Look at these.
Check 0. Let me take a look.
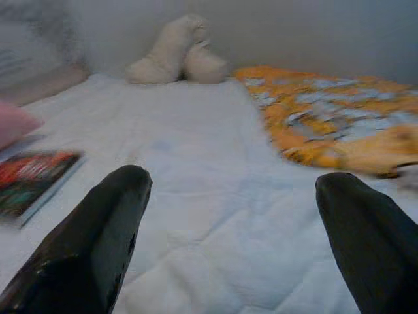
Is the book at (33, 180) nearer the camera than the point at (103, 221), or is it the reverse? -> That would be the point at (103, 221).
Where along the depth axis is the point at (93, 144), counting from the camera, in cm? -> Looks like 61 centimeters.
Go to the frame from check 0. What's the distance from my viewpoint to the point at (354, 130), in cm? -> Looks like 67 centimeters.
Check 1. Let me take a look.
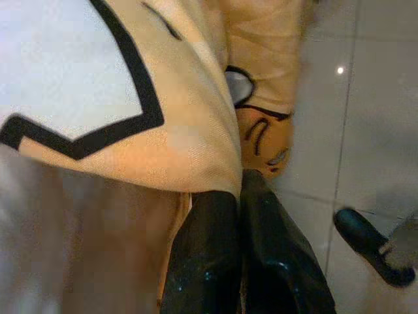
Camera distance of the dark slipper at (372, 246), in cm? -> Somewhere near 58 centimeters.
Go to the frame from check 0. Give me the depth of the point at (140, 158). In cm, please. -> The camera is 55 centimeters from the point at (140, 158).
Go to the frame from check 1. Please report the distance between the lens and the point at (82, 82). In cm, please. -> About 6 centimeters.
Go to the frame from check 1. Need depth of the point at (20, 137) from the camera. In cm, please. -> The camera is 6 centimeters from the point at (20, 137).
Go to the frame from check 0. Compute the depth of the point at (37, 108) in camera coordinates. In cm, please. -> About 85 centimeters.
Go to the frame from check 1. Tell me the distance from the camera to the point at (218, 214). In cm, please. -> Around 7 centimeters.
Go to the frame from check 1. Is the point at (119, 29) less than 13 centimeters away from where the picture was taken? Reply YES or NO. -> YES
